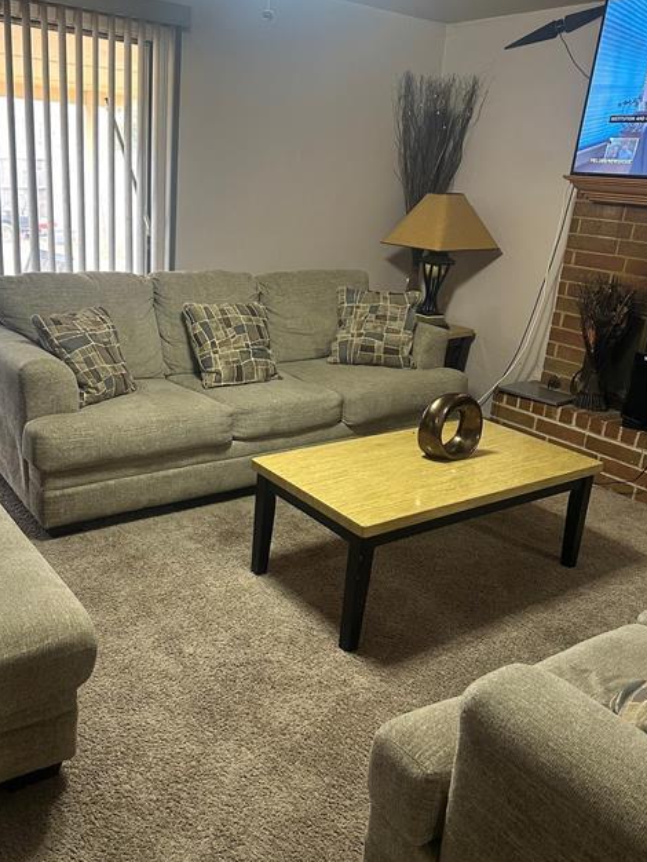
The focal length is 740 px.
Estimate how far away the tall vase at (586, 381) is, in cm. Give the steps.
Opposite edges: (585, 352), (589, 410)
True span ≈ 30.6 cm
Apparent span = sqrt((589 - 585)^2 + (410 - 352)^2) = 58 px
Depth = focal length * true span / apparent span = 740 * 30.6 / 58 = 390.4 cm
